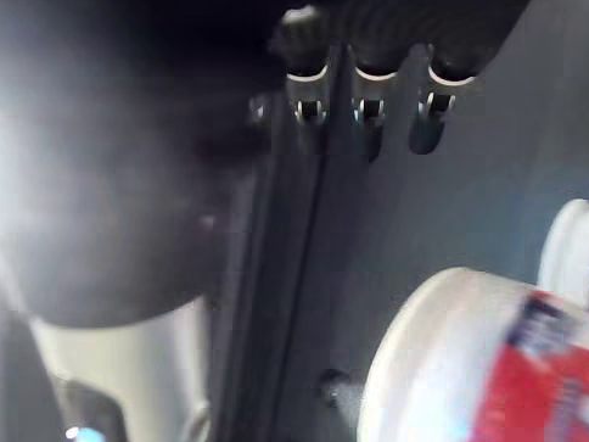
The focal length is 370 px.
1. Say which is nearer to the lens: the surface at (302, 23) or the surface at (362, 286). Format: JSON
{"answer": "surface at (302, 23)"}
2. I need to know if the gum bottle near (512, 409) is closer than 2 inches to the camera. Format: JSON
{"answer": false}
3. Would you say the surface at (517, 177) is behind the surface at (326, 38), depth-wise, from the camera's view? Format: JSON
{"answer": true}
